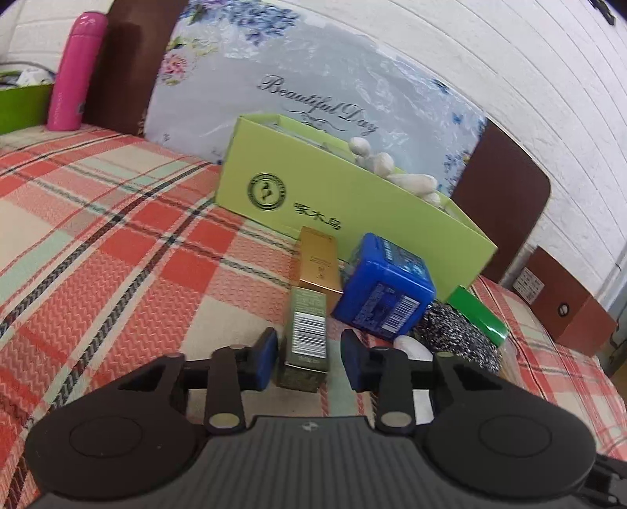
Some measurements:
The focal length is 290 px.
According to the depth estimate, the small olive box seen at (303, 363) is 12.6 centimeters from the camera.
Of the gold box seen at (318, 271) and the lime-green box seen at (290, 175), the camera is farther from the lime-green box.
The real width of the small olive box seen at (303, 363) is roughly 2.1 centimeters.
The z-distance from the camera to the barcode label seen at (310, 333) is 14.1 centimeters.
